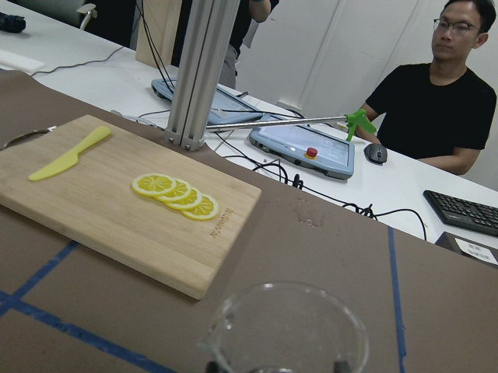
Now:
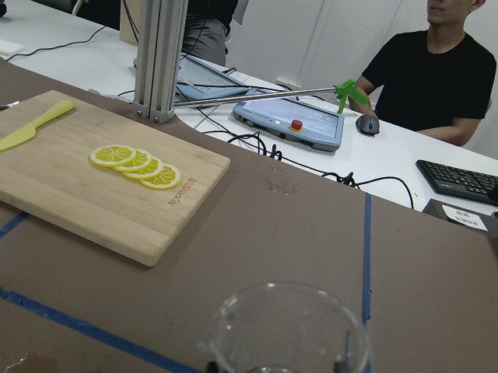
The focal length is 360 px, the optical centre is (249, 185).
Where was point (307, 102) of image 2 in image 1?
[318, 129]
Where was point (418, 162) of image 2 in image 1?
[425, 192]
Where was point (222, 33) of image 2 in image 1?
[233, 56]
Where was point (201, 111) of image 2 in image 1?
[219, 135]
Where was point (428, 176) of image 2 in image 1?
[436, 207]
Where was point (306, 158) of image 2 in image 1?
[321, 186]
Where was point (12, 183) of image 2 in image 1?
[61, 211]
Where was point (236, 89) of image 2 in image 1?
[252, 115]
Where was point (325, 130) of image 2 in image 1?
[338, 158]
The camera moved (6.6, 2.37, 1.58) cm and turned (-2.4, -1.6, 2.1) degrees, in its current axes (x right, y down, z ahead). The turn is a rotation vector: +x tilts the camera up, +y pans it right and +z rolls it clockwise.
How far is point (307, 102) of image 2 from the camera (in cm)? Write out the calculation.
Same point in image 1: (318, 129)
Lens distortion: small
Corrected for the turn = (318, 129) rotated by (2.4, 1.6, -2.1) degrees = (327, 110)
Shift in x = 327 - 307 = 20 px
Pixels from centre = 327 - 249 = 78 px
Depth = (focal length · move right - pixels from centre · move ahead) / shift = (360 · 6.6 - 78 · 1.58) / 20 = (2376 - 123.24) / 20 = 2252.76 / 20 = 112.6 cm
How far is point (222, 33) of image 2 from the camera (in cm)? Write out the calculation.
Same point in image 1: (233, 56)
Lens distortion: small
Corrected for the turn = (233, 56) rotated by (2.4, 1.6, -2.1) degrees = (238, 39)
Shift in x = 238 - 222 = 16 px
Pixels from centre = 238 - 249 = -11 px
Depth = (focal length · move right - pixels from centre · move ahead) / shift = (360 · 6.6 - (-11) · 1.58) / 16 = (2376 - (-17.38)) / 16 = 2393.38 / 16 = 149.6 cm
